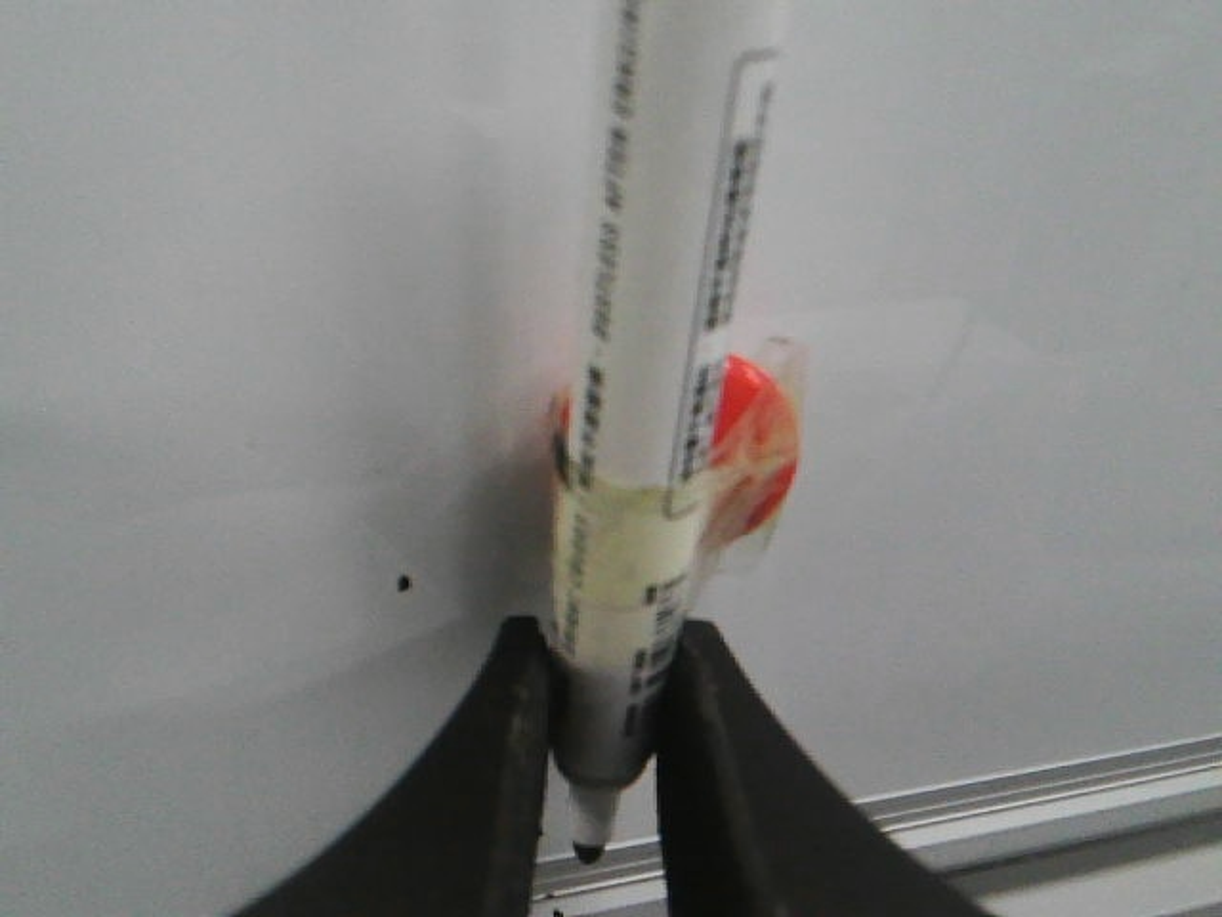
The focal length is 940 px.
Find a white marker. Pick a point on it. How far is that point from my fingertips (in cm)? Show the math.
Where the fingertips would meet: pixel (608, 687), depth ≈ 11.6 cm
White marker: pixel (684, 90), depth ≈ 7.1 cm
Ahead = object depth − fingertip depth = 7.1 − 11.6 = -4.5 cm
Right of the fingertips ≈ 0.6 cm
Down from the fingertips ≈ -5.8 cm
Straight-line distance = √(ahead² + right² + down²) = √((-4.5)² + 0.6² + (-5.8)²) = 7.4 cm
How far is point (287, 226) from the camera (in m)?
0.097
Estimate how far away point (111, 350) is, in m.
0.098
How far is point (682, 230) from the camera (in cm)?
7.6
